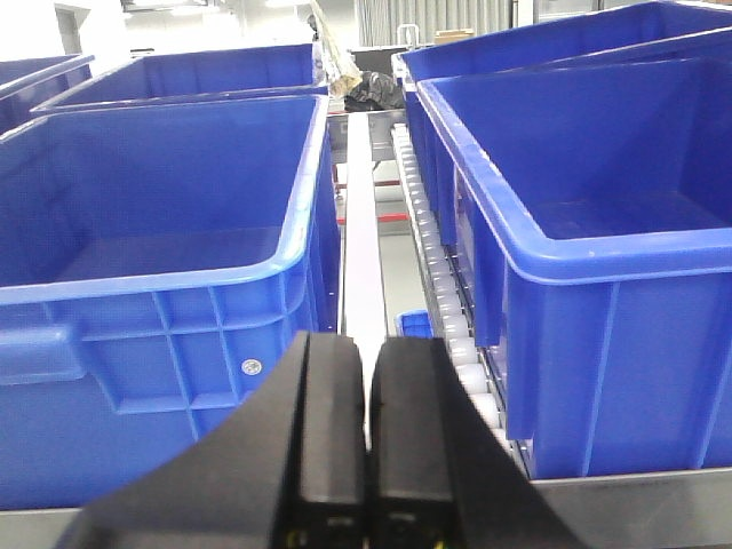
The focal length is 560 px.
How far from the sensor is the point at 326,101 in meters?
0.602

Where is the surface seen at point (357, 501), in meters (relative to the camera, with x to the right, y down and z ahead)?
(0.001, 0.035, 0.078)

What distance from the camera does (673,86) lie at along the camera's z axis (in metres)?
0.647

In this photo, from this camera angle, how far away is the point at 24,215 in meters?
0.566

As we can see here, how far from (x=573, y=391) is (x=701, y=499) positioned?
11.2 centimetres

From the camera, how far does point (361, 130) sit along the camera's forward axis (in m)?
1.085

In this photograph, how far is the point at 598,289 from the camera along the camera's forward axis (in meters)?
0.268

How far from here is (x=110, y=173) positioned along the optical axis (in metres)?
0.656

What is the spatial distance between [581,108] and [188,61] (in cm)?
72.0

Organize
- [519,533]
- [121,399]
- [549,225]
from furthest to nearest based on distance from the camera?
[549,225] → [121,399] → [519,533]

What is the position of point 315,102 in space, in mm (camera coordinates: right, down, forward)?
(-41, -160, 616)

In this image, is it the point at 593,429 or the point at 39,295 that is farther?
the point at 593,429

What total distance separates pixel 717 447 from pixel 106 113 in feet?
2.048

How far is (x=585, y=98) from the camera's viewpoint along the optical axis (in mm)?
657

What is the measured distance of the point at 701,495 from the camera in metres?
0.327

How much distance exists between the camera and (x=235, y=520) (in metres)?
0.066

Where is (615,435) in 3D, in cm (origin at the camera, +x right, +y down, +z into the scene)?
(14.7, 10.4, 31.7)

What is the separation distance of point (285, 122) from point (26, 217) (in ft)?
0.921

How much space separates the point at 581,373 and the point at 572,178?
1.501 feet

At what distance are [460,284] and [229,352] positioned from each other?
339 millimetres

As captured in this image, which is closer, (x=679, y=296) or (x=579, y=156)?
(x=679, y=296)

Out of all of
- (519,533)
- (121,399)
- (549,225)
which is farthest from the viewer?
(549,225)

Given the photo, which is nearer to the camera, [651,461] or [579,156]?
[651,461]
